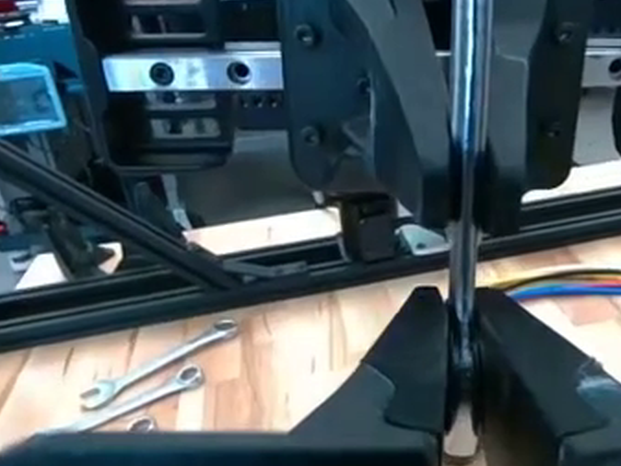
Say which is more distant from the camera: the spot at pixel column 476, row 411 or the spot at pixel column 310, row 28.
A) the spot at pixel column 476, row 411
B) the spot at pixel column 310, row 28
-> B)
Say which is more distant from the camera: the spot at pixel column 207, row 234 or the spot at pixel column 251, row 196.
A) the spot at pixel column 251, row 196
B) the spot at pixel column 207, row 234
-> A)
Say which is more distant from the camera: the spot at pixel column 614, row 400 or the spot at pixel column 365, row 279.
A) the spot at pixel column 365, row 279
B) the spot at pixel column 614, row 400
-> A)
